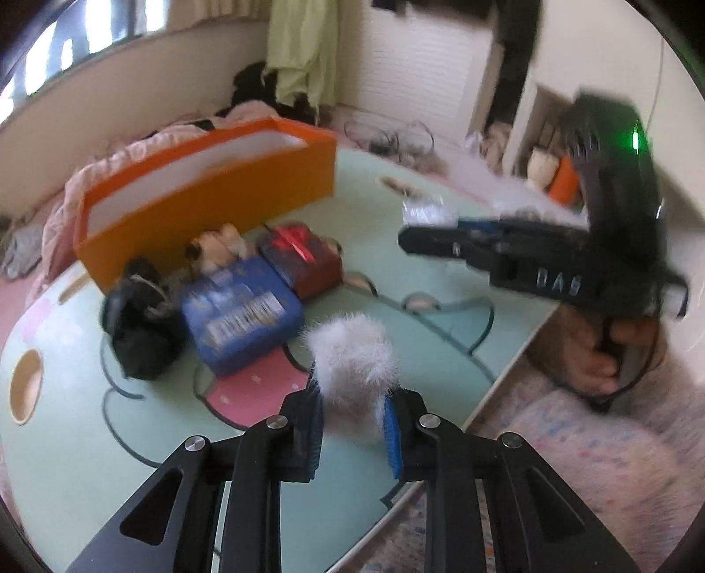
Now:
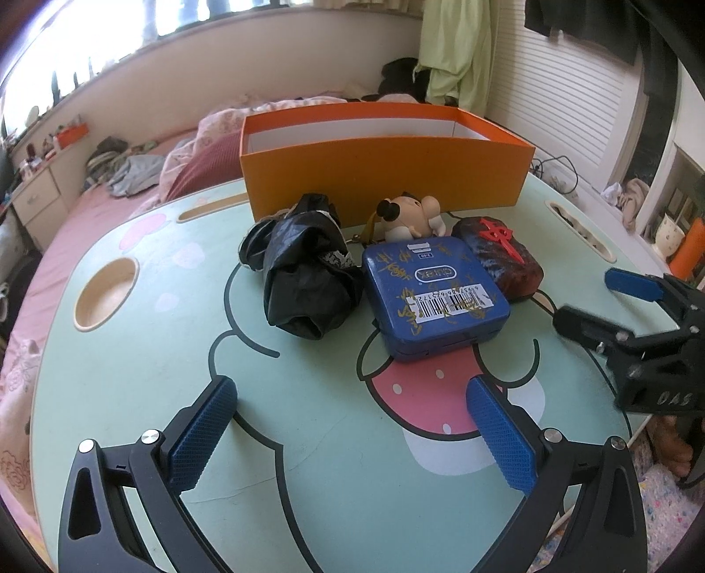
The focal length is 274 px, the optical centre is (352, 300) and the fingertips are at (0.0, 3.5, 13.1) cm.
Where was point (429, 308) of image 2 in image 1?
[225, 329]
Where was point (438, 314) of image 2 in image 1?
[233, 332]
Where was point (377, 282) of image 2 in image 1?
[188, 319]
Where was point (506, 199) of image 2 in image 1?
[322, 194]
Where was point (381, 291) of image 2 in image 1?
[191, 326]
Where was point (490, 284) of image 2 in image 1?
[281, 290]
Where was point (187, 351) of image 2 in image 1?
[88, 416]
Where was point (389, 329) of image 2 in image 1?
[199, 356]
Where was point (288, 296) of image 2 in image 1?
[128, 356]
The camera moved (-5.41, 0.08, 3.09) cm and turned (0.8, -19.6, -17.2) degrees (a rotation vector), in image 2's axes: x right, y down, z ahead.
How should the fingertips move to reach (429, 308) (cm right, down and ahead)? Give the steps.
Match in image 1: (225, 329)
Lens distortion: too large to triangulate
Depth ≈ 11.7 cm
Right of the camera = (x − centre x) × depth ÷ focal length = (429 − 352) × 11.7 ÷ 274 = 3.3 cm
Down from the camera = (y − centre y) × depth ÷ focal length = (308 − 300) × 11.7 ÷ 274 = 0.3 cm
From the fingertips = (right, down, depth) − fingertips = (3.3, 0.3, 11.7) − (0.0, 3.5, 13.1) = (3.3, -3.2, -1.4) cm
Between the fingers? no
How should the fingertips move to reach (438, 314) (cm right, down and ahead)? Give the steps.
Match in image 1: (233, 332)
Lens distortion: too large to triangulate
Depth ≈ 11.5 cm
Right of the camera = (x − centre x) × depth ÷ focal length = (438 − 352) × 11.5 ÷ 274 = 3.6 cm
Down from the camera = (y − centre y) × depth ÷ focal length = (314 − 300) × 11.5 ÷ 274 = 0.6 cm
From the fingertips = (right, down, depth) − fingertips = (3.6, 0.6, 11.5) − (0.0, 3.5, 13.1) = (3.6, -2.9, -1.6) cm
Between the fingers? no
